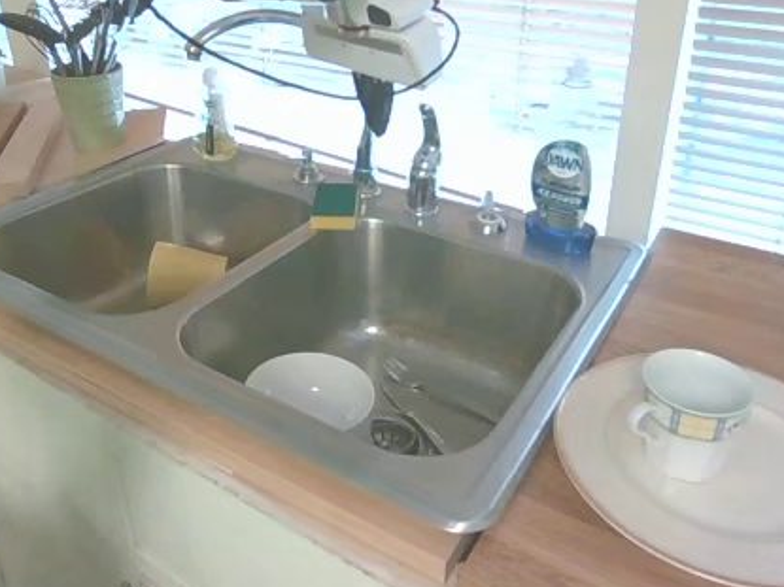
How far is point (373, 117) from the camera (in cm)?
93.2
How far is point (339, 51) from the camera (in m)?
0.897
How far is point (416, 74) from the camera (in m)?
0.814
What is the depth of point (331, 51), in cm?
90.7
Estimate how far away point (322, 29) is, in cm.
90.1
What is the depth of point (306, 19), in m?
0.908
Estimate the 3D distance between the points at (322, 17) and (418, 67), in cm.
15.1
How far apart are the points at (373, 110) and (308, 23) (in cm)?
13.3
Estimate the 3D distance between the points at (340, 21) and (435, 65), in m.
0.116
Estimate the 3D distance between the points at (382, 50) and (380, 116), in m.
0.103
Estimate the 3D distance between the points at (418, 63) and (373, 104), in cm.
12.5
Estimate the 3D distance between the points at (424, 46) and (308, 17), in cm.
17.2
